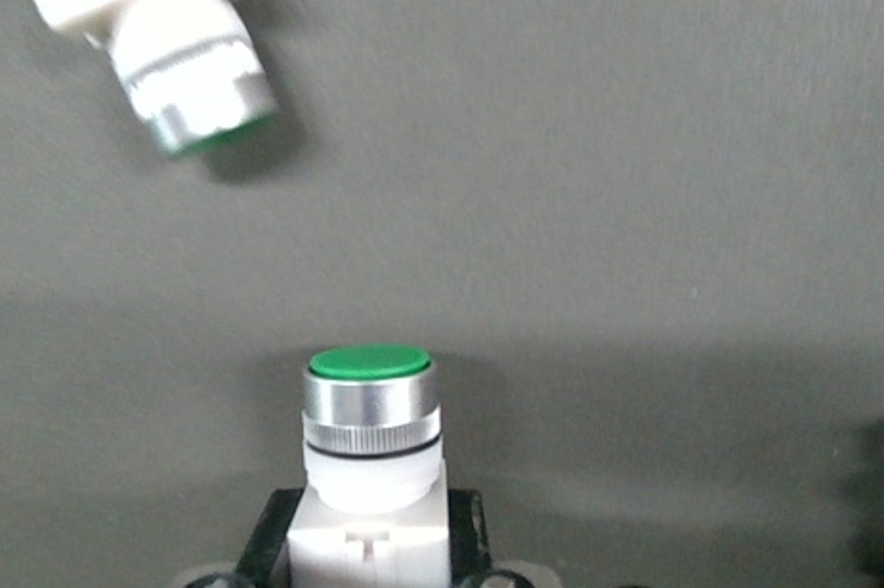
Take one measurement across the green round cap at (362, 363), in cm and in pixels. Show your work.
Actual size ≈ 2.5 cm
Edge pixels: (310, 368), (429, 357)
Size in pixels = sqrt((429 - 310)^2 + (368 - 357)^2) = 120 px
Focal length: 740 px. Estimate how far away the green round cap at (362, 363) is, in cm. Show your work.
Distance = focal length * actual size / size in pixels = 740 * 2.5 / 120 = 15.4 cm
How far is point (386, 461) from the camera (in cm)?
14.4
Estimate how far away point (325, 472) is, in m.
0.146
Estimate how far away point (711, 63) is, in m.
0.167
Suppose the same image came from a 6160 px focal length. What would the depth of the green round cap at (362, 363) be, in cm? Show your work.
Distance = focal length * actual size / size in pixels = 6160 * 2.5 / 120 = 128.3 cm
